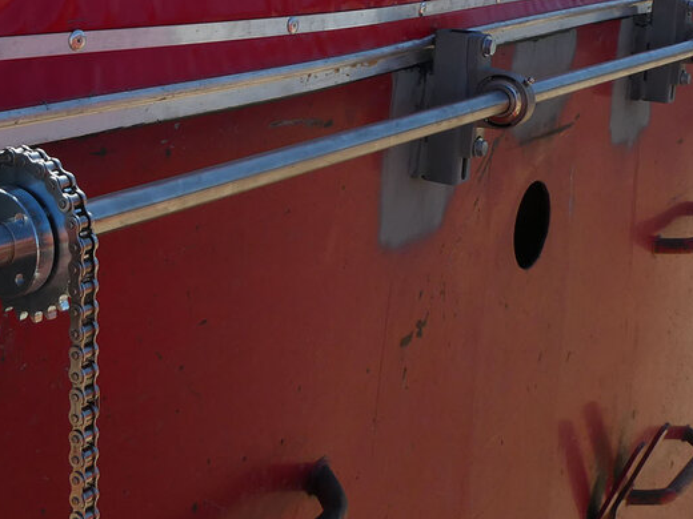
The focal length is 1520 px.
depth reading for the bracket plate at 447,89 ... 5.9 ft
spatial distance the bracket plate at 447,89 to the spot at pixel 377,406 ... 1.3 ft
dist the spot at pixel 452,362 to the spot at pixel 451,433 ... 0.3 ft
